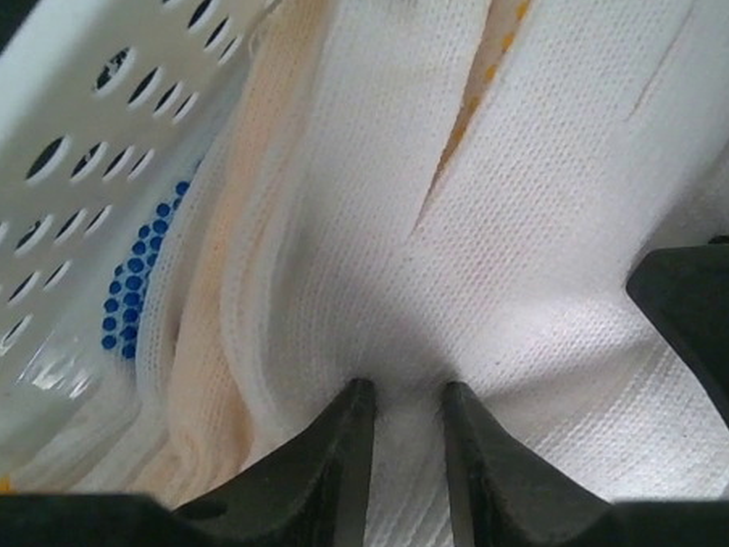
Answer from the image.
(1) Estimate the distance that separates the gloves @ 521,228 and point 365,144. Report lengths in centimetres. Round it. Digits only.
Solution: 4
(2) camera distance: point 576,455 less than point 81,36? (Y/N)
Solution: N
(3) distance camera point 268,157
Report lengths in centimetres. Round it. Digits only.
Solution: 13
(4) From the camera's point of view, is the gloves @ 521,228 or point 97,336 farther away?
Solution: point 97,336
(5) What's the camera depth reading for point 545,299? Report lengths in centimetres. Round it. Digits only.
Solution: 14
